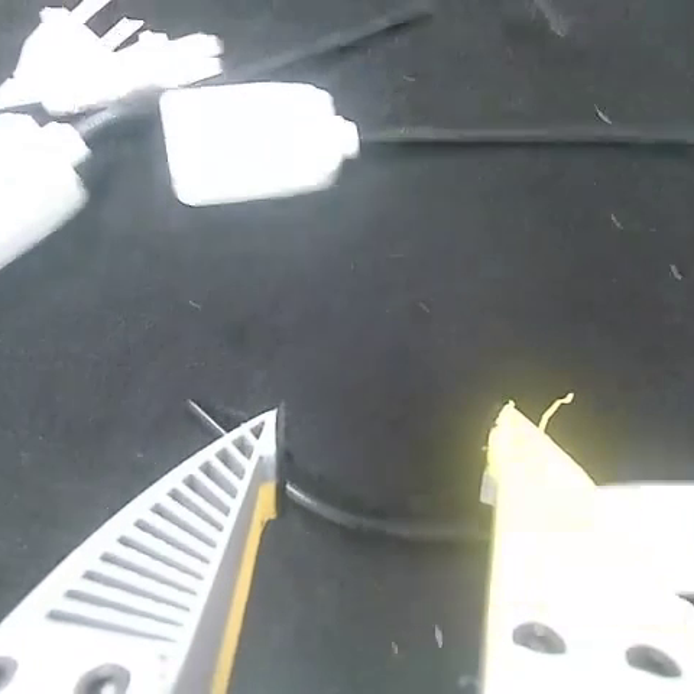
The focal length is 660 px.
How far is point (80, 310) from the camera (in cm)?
20.4
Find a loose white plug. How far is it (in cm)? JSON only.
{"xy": [104, 60], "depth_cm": 20.7}
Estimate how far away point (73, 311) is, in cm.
20.4
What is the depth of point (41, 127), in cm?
20.0
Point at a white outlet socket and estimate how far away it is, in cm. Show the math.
Location: (255, 140)
Endpoints: (166, 150), (358, 130)
Size in the image = √((358 - 166)² + (150 - 130)²) = 193 px
Physical size ≈ 6.2 cm
Distance from the camera = focal length · physical size / size in the image = 660 · 6.2 / 193 = 21.2 cm
